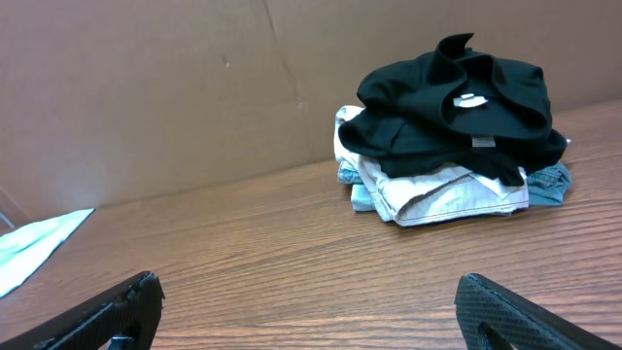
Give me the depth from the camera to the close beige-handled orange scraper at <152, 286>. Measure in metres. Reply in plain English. No close beige-handled orange scraper in view, so I can't say.
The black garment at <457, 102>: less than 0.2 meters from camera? no
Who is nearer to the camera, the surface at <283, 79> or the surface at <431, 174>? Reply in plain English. the surface at <431, 174>
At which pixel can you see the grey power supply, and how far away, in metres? I don't see a grey power supply.
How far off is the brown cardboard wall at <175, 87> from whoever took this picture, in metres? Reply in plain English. 0.596 meters from the camera.
